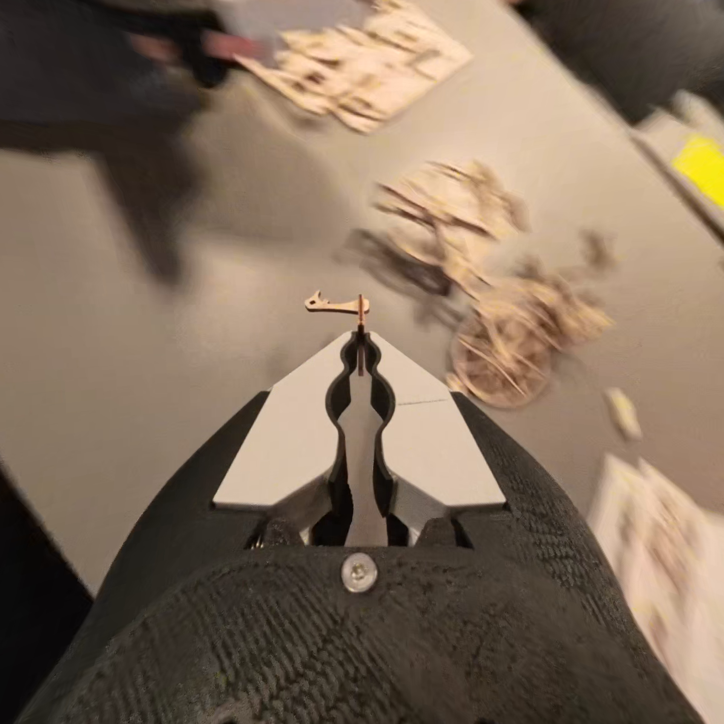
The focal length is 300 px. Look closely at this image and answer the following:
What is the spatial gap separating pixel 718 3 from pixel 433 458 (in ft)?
2.857

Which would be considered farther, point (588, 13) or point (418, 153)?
point (588, 13)

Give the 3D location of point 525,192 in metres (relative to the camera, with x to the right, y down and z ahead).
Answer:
(0.150, -0.155, 0.279)

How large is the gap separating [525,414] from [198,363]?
8.85 inches

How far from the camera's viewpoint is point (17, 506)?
0.537 feet

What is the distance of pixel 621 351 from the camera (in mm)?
257

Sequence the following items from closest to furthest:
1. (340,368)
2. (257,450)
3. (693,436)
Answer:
(257,450) → (340,368) → (693,436)

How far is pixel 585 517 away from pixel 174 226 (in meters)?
0.344

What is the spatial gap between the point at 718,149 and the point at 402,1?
16.16 inches

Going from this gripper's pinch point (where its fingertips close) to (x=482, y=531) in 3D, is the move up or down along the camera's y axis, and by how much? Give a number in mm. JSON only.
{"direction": "down", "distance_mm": 47}

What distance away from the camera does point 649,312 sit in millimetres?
275

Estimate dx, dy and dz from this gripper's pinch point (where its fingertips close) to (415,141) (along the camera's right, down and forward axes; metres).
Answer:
(0.047, -0.179, 0.112)

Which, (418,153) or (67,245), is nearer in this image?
(67,245)

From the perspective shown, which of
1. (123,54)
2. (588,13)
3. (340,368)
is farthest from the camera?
(588,13)

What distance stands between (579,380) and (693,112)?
16.73 inches

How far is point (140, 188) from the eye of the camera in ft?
0.663

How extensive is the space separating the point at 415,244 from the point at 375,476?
17.4cm

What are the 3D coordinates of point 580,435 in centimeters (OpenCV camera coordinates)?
(16.4, 5.5, 22.8)

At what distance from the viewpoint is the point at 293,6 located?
135mm

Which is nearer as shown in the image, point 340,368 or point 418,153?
point 340,368

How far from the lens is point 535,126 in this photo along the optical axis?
30.5cm

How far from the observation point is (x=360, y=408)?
198 mm

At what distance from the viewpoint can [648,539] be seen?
209 mm

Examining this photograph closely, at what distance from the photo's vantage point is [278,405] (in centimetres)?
9.1

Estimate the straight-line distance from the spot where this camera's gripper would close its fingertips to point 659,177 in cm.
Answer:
41.1

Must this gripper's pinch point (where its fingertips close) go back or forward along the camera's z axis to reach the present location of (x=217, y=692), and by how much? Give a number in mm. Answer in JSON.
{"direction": "back", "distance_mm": 114}

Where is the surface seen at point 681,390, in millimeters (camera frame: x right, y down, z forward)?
(274, 25, 261)
